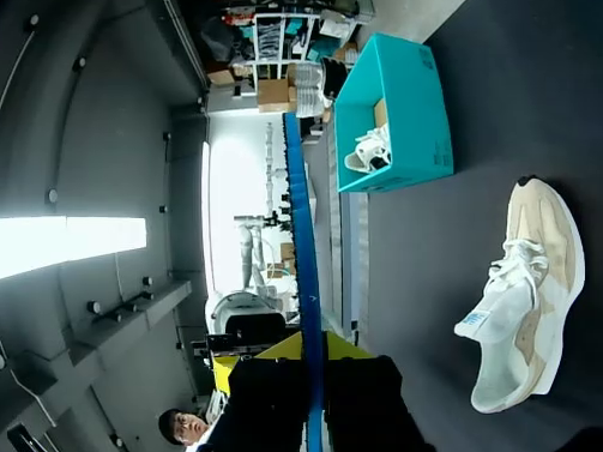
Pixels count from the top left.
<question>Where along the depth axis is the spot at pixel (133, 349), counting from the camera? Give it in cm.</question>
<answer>281.7</answer>
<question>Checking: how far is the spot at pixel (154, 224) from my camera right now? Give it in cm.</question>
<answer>408.2</answer>
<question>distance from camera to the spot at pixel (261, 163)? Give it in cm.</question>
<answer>473.9</answer>
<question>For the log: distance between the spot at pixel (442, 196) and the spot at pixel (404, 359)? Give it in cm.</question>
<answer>45.7</answer>
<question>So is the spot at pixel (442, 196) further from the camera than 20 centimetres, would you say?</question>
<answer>Yes</answer>
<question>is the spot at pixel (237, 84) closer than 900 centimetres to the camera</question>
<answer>Yes</answer>
